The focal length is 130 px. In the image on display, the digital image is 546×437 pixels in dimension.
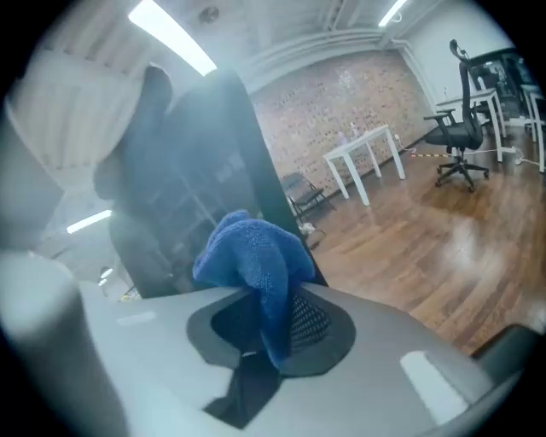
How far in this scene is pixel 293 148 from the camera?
1987mm

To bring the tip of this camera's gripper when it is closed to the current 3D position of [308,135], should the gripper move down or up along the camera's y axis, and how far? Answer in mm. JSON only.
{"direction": "up", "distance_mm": 1395}

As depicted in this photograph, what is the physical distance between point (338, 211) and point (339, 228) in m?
0.410

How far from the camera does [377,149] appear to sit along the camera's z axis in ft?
5.999

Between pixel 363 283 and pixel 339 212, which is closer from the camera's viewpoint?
pixel 363 283

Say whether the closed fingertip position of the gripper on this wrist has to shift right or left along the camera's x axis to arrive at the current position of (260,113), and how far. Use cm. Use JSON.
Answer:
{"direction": "left", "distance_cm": 22.2}

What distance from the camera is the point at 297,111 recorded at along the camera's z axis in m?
1.759

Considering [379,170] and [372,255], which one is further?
[379,170]

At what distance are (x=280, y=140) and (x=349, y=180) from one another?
4.604 feet

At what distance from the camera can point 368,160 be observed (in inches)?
75.83

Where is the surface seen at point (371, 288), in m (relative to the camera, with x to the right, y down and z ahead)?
(0.614, 0.459, 0.637)

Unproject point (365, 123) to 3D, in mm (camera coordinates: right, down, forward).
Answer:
(1618, -1654, 1703)

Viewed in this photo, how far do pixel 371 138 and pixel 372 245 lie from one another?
3.841 ft

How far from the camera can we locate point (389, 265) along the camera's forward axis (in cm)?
67.2

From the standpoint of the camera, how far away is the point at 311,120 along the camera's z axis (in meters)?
1.797

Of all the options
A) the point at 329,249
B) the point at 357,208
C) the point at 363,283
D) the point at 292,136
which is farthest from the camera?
the point at 292,136

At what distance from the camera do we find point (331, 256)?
1107 mm

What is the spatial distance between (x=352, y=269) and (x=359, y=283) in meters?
0.143

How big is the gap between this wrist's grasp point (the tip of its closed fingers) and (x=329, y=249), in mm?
1248

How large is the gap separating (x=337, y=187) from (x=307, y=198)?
0.870m

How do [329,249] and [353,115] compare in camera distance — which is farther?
[353,115]

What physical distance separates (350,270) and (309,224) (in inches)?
38.91

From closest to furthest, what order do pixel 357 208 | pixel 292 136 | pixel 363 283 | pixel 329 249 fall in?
pixel 363 283, pixel 329 249, pixel 357 208, pixel 292 136

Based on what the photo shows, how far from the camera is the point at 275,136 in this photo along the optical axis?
1.939 m

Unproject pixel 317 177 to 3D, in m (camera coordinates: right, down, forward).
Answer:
(0.751, -0.682, 2.118)

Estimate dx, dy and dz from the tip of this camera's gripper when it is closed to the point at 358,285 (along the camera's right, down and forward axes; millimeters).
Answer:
(575, 413, 610)

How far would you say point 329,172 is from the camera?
2080 mm
